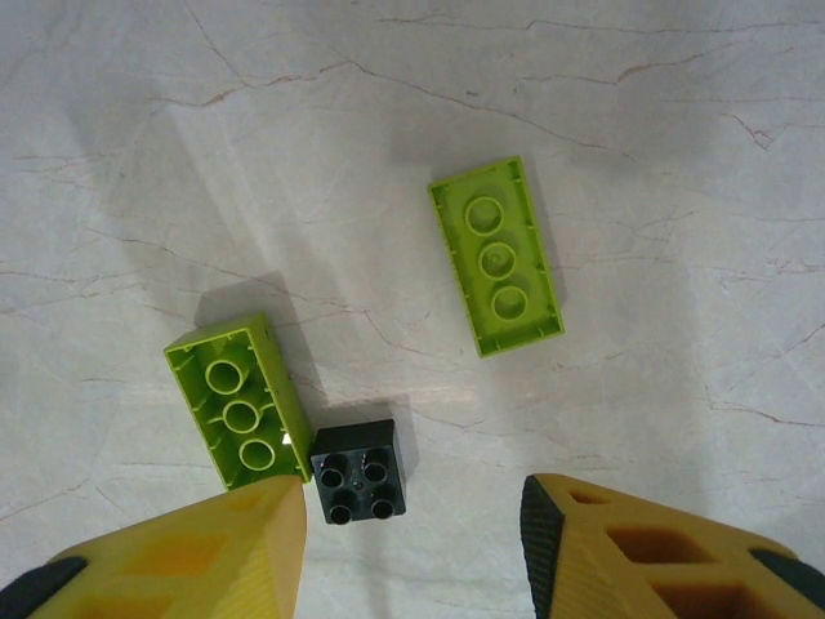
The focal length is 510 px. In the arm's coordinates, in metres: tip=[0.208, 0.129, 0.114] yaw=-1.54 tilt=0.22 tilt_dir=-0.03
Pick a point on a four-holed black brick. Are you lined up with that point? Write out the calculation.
Four-holed black brick: at (359, 471)
Where the gripper would land: (409, 337)
Offset right in the image ≈ -0.019 m
Offset up in the image ≈ -0.047 m
Image right, in the arm's axes = (cos(yaw), sin(yaw)) = (cos(-1.54), sin(-1.54)) = (0.031, -1.000)
Image up, in the arm's axes = (-sin(yaw), cos(yaw)) = (1.000, 0.031)
Move = offset right · image right + offset up · image up = -0.019 · (0.031, -1.000) + (-0.047) · (1.000, 0.031) = (-0.048, 0.018) m
Goal = tip + move = (0.208, 0.129) + (-0.048, 0.018) = (0.160, 0.147) m
Distance to move = √((-0.048)² + 0.018²) = 0.051 m
Lined up (within 0.02 m)? 0.051 ≥ 0.02, so no
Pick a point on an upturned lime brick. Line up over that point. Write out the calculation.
Upturned lime brick: at (237, 402)
Where the gripper would land: (409, 337)
Offset right in the image ≈ -0.062 m
Offset up in the image ≈ -0.017 m
Image right, in the arm's axes = (cos(yaw), sin(yaw)) = (cos(-1.54), sin(-1.54)) = (0.031, -1.000)
Image up, in the arm's axes = (-sin(yaw), cos(yaw)) = (1.000, 0.031)
Move = offset right · image right + offset up · image up = -0.062 · (0.031, -1.000) + (-0.017) · (1.000, 0.031) = (-0.019, 0.061) m
Goal = tip + move = (0.208, 0.129) + (-0.019, 0.061) = (0.189, 0.190) m
Distance to move = √((-0.019)² + 0.061²) = 0.064 m
Lined up already (within 0.02 m)? 0.064 ≥ 0.02, so no
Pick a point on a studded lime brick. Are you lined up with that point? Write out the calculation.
Studded lime brick: at (496, 255)
Where the gripper would land: (409, 337)
Offset right in the image ≈ 0.030 m
Offset up in the image ≈ 0.032 m
Image right, in the arm's axes = (cos(yaw), sin(yaw)) = (cos(-1.54), sin(-1.54)) = (0.031, -1.000)
Image up, in the arm's axes = (-sin(yaw), cos(yaw)) = (1.000, 0.031)
Move = offset right · image right + offset up · image up = 0.030 · (0.031, -1.000) + 0.032 · (1.000, 0.031) = (0.033, -0.029) m
Goal = tip + move = (0.208, 0.129) + (0.033, -0.029) = (0.241, 0.100) m
Distance to move = √(0.033² + (-0.029)²) = 0.044 m
Lined up (within 0.02 m)? 0.044 ≥ 0.02, so no
